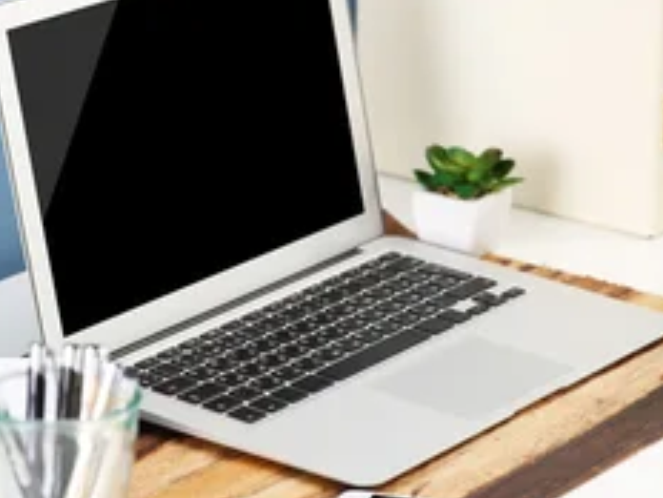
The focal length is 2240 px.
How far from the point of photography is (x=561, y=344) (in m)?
1.40

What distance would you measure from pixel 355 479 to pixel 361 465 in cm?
2

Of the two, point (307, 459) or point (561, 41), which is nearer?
point (307, 459)

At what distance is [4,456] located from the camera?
3.51 feet

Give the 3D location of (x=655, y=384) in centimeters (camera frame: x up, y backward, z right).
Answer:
(-8, -135, 20)

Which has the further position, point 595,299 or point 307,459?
point 595,299

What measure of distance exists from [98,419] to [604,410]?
0.38m

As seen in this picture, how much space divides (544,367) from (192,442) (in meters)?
0.23

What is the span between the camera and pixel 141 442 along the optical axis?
1.30 m

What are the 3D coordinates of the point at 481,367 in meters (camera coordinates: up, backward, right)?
(-0.07, -1.37, 0.09)

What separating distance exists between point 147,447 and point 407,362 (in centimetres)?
18

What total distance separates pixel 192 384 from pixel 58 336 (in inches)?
3.4

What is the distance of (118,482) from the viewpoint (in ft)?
3.52

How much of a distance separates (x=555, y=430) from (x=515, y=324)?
0.15 metres

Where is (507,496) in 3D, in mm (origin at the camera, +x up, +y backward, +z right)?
(-134, -1215, 95)

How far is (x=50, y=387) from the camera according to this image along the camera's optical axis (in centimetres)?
111

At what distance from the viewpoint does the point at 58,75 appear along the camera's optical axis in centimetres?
135

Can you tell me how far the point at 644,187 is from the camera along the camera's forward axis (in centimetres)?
158

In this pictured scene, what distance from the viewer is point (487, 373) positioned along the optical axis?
136 centimetres

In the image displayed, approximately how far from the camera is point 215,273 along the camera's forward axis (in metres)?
1.44

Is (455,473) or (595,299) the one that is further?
(595,299)
